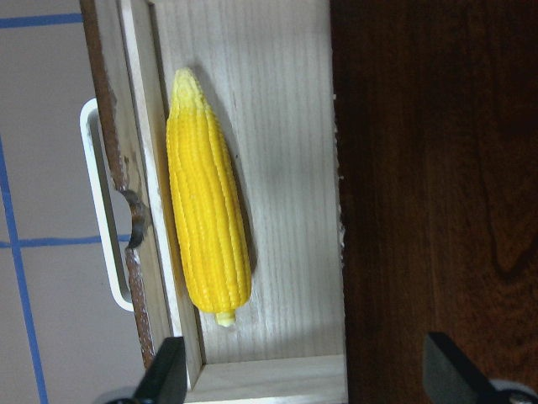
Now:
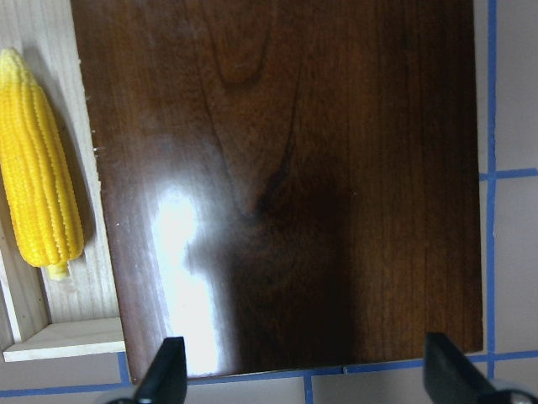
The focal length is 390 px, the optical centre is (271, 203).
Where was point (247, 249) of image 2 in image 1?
[500, 309]
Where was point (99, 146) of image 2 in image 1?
[347, 195]
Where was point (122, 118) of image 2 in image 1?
[378, 163]
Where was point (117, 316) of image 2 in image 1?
[278, 354]
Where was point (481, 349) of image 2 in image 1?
out of view
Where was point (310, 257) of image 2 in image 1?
out of view
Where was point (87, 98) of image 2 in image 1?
[340, 140]
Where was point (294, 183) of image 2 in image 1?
out of view
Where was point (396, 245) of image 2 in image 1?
out of view
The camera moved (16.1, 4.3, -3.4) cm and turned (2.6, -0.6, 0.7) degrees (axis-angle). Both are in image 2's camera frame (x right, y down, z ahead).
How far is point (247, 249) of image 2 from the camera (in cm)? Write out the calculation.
Same point in image 1: (500, 309)
Lens distortion: small
Without the rotation = (500, 309) rotated by (-2.6, 0.6, -0.7) degrees = (510, 326)
Shift in x = 510 - 247 = 263 px
Pixels from centre = 510 - 271 = 239 px
Depth = (focal length * move right - pixels from centre * move ahead) / shift = (390 * 16.1 - 239 * (-3.4)) / 263 = (6279 - (-812.6)) / 263 = 7091.6 / 263 = 27.0 cm
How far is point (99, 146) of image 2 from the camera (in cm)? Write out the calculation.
Same point in image 1: (347, 195)
Lens distortion: small
Without the rotation = (347, 195) rotated by (-2.6, 0.6, -0.7) degrees = (351, 212)
Shift in x = 351 - 99 = 252 px
Pixels from centre = 351 - 271 = 80 px
Depth = (focal length * move right - pixels from centre * move ahead) / shift = (390 * 16.1 - 80 * (-3.4)) / 252 = (6279 - (-272)) / 252 = 6551 / 252 = 26.0 cm
